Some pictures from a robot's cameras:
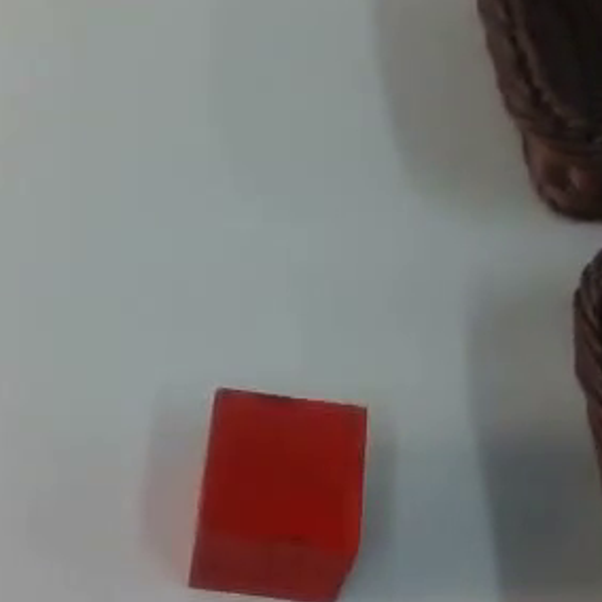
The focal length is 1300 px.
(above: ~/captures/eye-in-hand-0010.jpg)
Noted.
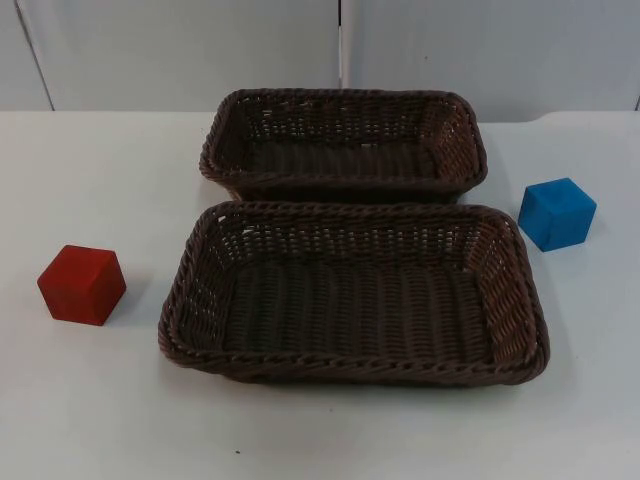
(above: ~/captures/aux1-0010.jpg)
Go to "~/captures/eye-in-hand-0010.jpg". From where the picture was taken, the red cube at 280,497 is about 390 millimetres away.
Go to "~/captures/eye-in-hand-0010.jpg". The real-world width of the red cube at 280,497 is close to 49 millimetres.
